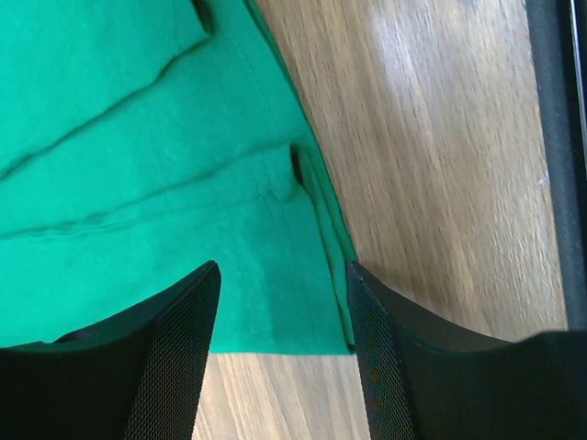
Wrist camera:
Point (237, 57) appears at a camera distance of 0.156 meters.
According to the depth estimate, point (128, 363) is 0.070 meters from the camera.
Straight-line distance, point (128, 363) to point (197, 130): 0.127 meters.
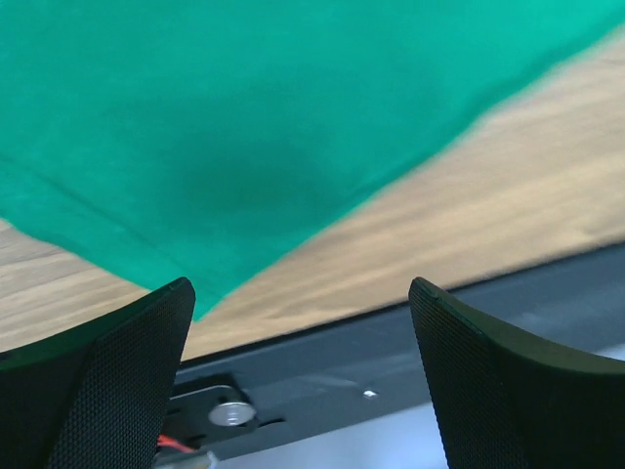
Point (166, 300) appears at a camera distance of 0.124 meters.
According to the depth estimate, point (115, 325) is 0.097 meters from the camera.
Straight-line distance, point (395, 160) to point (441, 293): 0.068 meters.
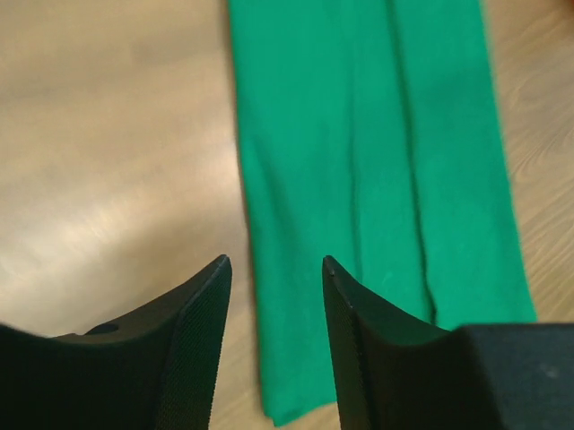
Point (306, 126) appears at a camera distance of 0.253 meters.
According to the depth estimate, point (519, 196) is 0.339 meters from the camera.
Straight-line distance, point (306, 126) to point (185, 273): 0.131 meters.
